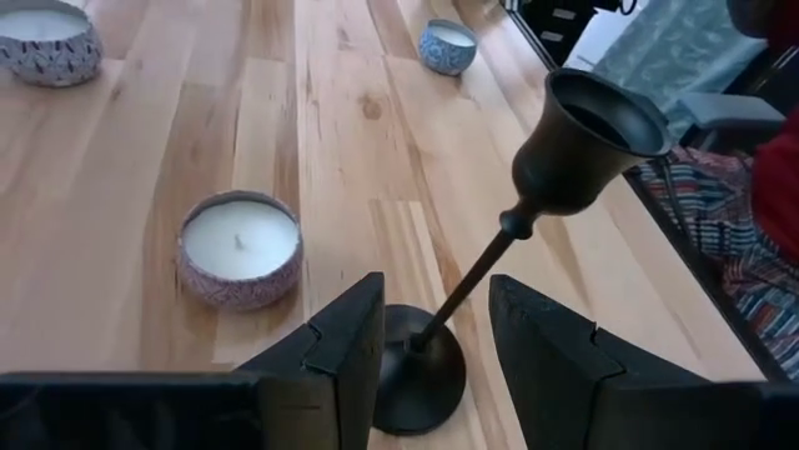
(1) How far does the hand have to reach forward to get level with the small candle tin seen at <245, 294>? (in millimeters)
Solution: 77 millimeters
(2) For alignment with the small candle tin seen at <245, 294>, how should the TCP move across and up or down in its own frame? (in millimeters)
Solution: Left by 87 millimeters, down by 41 millimeters
